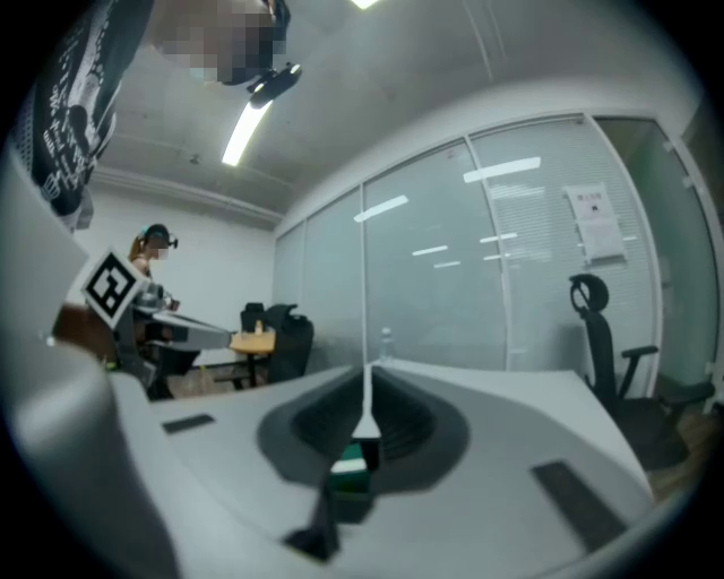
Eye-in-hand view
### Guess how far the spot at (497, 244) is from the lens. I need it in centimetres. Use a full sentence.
The spot at (497, 244) has a depth from the camera of 89.0 cm.

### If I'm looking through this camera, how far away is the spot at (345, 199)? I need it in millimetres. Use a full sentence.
Relative to the camera, the spot at (345, 199) sits at a depth of 1858 mm.

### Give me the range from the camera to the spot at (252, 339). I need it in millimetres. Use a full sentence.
Seen from the camera, the spot at (252, 339) lies at a depth of 1528 mm.

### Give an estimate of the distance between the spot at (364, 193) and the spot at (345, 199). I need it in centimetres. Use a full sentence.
From the spot at (364, 193) to the spot at (345, 199) it is 29.6 cm.

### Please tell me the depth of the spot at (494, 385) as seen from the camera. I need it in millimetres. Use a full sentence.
From where the picture was taken, the spot at (494, 385) is about 508 mm away.

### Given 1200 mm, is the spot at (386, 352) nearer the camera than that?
yes

